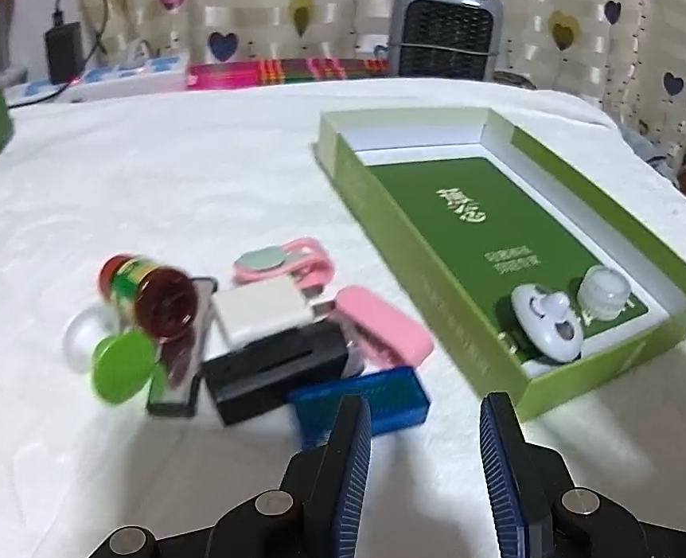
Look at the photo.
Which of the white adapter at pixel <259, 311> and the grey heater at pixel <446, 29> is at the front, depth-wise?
the white adapter
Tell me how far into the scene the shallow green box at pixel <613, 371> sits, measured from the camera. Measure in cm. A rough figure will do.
20 centimetres
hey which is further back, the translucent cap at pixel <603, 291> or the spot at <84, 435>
the translucent cap at pixel <603, 291>
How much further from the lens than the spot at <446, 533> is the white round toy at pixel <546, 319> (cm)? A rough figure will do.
5 centimetres
